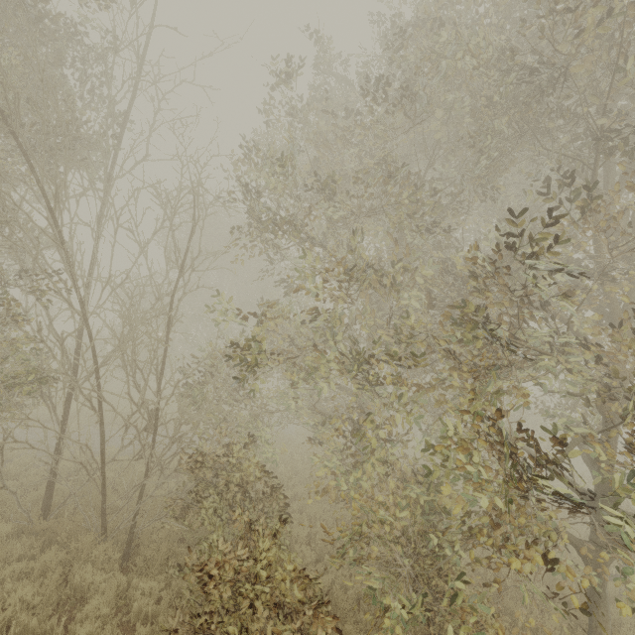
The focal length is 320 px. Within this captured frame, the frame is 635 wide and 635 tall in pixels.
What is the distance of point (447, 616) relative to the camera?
18.1ft

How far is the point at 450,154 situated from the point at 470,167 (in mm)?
1150

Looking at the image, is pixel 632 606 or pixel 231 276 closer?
pixel 632 606

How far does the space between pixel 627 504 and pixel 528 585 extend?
9.85 m

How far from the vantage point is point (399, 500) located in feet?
18.3

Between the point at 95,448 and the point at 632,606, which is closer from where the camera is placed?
the point at 632,606

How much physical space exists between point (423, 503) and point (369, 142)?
7.45 meters

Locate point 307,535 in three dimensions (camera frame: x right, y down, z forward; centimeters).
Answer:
(-28, 594, 866)

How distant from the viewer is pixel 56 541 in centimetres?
652

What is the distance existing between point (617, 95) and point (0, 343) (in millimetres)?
13251

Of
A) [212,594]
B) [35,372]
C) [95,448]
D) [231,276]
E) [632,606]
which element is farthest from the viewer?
[231,276]

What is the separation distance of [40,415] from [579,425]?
62.4 ft

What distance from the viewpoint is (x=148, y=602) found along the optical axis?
5586 mm

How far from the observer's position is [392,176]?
6562 mm

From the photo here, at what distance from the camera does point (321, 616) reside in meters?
4.18

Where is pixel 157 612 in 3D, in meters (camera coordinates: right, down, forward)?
(-2.76, 5.09, 5.47)

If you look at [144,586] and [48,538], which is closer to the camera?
[144,586]

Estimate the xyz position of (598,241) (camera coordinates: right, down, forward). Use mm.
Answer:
(5693, -1536, 6426)

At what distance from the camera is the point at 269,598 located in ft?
13.4

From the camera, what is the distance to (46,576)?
225 inches

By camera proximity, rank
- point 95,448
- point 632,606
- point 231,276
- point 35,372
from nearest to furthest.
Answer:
point 632,606
point 35,372
point 95,448
point 231,276

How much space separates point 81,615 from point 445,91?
10476 millimetres

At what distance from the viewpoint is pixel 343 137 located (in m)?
8.34
